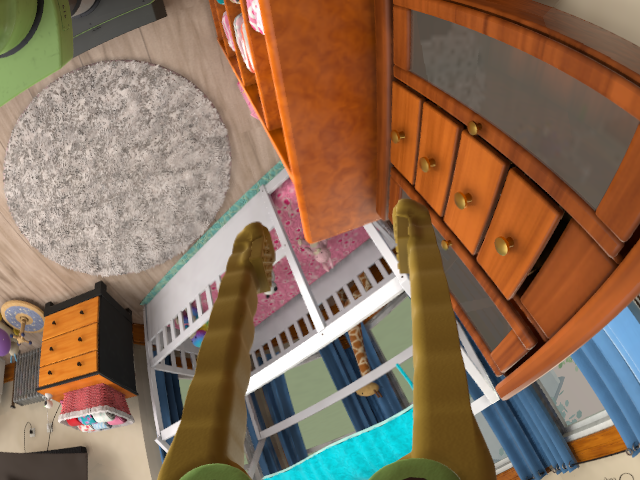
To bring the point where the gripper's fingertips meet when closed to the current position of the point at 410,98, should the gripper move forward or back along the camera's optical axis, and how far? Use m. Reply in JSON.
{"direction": "forward", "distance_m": 0.099}

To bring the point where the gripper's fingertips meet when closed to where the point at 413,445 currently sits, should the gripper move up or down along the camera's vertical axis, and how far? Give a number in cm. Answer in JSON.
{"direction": "down", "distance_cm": 4.3}

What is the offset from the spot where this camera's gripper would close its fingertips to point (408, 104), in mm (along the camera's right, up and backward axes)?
(75, 122, -107)

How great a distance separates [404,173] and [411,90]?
0.10 m

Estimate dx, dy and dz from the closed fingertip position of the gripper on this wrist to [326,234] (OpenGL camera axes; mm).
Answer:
(3, 4, -285)

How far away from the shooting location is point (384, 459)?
1.34 metres

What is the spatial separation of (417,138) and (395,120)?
3.9cm

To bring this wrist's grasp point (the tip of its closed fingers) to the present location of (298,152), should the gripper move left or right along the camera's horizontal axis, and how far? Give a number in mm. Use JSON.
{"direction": "left", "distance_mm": 30}

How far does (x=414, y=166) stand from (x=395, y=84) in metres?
0.08

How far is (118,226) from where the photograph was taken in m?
1.84

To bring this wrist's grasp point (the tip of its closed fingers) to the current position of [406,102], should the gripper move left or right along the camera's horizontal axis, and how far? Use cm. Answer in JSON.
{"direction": "right", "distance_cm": 7.4}

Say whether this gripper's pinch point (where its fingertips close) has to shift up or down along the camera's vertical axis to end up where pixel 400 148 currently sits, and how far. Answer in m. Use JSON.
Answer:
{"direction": "up", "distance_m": 0.092}

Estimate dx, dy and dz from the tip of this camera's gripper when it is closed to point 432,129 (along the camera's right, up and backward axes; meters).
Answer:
(0.090, 0.091, -0.087)

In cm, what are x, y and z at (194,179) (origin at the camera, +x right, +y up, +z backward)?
(-74.7, 36.0, -184.6)

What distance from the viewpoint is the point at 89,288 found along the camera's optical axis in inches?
82.25

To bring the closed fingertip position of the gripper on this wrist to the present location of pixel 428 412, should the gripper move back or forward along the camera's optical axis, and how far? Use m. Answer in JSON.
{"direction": "back", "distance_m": 0.116}

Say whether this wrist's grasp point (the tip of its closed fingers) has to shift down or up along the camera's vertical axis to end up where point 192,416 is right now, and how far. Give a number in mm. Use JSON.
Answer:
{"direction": "down", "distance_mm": 45}

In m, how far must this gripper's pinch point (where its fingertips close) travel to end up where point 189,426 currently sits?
0.12

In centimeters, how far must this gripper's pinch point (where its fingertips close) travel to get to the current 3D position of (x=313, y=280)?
254.3

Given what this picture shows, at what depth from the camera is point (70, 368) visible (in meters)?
1.62
